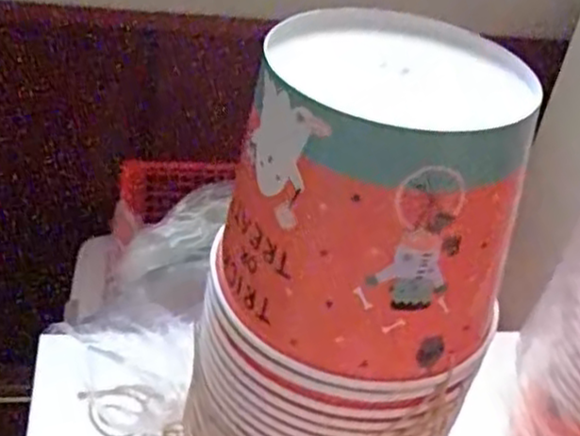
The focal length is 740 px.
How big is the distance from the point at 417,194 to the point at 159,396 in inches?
14.70

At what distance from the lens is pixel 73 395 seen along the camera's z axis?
607mm

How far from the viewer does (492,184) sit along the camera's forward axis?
12.71 inches

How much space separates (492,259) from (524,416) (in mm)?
258

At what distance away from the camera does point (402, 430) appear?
389mm

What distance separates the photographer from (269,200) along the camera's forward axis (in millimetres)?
347

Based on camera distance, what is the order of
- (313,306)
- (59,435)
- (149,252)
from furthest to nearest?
1. (149,252)
2. (59,435)
3. (313,306)

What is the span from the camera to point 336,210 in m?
0.33

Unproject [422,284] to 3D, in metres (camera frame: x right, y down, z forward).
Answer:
(0.060, 0.030, 0.339)

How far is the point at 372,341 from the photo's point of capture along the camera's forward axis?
353 millimetres

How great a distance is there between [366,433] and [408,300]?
8.5 cm

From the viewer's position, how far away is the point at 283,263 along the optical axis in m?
0.36

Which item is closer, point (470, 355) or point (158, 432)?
point (470, 355)

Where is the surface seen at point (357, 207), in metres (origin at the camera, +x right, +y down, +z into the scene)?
(0.030, -0.005, 0.324)

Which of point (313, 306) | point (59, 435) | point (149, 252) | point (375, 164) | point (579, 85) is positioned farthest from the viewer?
point (579, 85)

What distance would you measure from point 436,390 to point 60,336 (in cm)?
38.1

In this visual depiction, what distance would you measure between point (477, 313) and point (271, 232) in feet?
0.37

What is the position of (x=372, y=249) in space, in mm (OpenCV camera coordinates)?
(37, 14, 331)

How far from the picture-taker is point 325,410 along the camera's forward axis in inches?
14.97

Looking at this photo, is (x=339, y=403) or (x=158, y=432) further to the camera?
(x=158, y=432)

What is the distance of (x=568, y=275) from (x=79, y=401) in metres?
0.39

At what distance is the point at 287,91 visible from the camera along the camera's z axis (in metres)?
0.33

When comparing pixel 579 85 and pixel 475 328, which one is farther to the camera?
pixel 579 85
